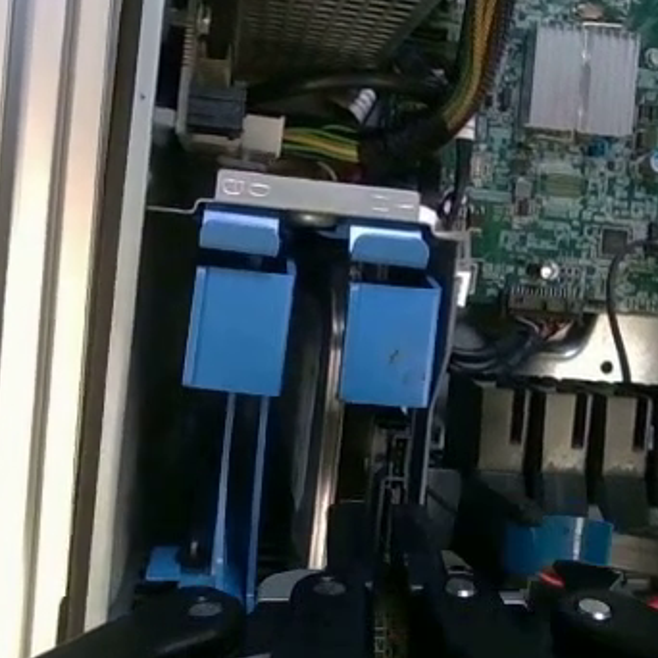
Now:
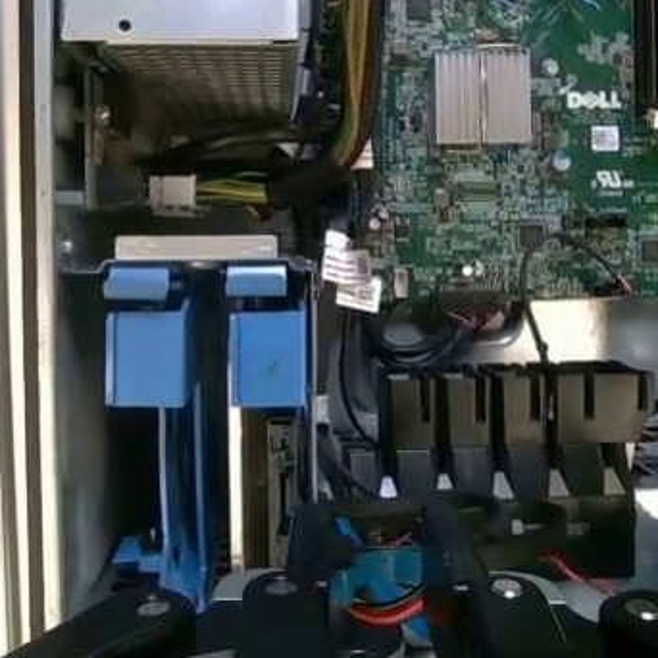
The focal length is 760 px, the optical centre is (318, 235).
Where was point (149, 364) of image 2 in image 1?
[242, 337]
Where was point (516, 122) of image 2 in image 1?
[616, 112]
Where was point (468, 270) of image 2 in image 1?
[546, 271]
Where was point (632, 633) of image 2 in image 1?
on the gripper
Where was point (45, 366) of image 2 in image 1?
[120, 326]
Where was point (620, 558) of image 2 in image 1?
out of view
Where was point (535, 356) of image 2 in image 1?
[599, 376]
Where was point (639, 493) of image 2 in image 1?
out of view
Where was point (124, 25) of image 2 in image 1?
out of view
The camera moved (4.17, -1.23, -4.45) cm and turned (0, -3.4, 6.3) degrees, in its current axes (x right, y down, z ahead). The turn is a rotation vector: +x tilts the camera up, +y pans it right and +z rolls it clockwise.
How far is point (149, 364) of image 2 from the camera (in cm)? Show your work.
Match in image 1: (242, 337)
Lens distortion: small
Corrected for the turn = (242, 337) rotated by (0, 3.4, -6.3) degrees = (299, 342)
Parallax in x = 299 - 149 = 150 px
Pixels from centre = 299 - 318 = -19 px
Depth = (focal length · move right - pixels from centre · move ahead) / parallax = (760 · 4.17 - (-19) · (-4.45)) / 150 = (3169.2 - 84.55) / 150 = 3084.65 / 150 = 20.6 cm
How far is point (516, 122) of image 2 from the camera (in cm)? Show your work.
Match in image 1: (616, 112)
Lens distortion: small
Corrected for the turn = (616, 112) rotated by (0, 3.4, -6.3) degrees = (653, 74)
Parallax in x = 653 - 516 = 137 px
Pixels from centre = 653 - 318 = 335 px
Depth = (focal length · move right - pixels from centre · move ahead) / parallax = (760 · 4.17 - 335 · (-4.45)) / 137 = (3169.2 - (-1490.75)) / 137 = 4659.95 / 137 = 34.0 cm
